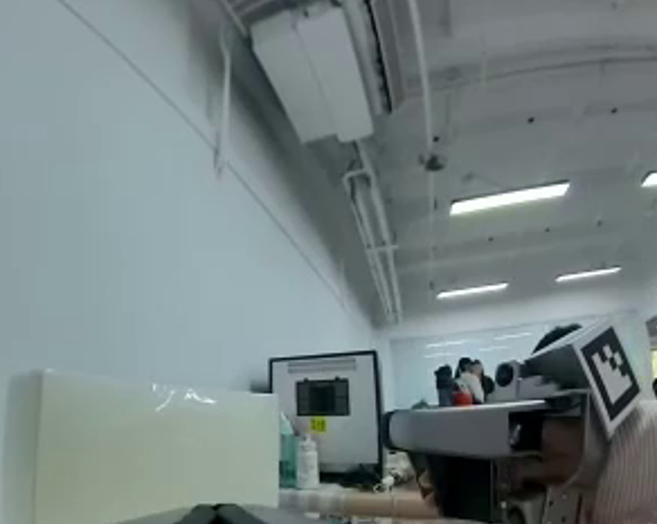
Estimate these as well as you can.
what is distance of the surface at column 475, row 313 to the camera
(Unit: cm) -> 640.7 centimeters
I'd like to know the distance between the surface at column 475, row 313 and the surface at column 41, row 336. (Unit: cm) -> 683.1 centimeters
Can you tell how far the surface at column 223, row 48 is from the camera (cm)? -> 155.9 centimeters
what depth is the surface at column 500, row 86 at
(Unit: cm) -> 319.6 centimeters
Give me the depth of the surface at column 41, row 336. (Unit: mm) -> 470 millimeters
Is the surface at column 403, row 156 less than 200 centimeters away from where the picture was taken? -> No
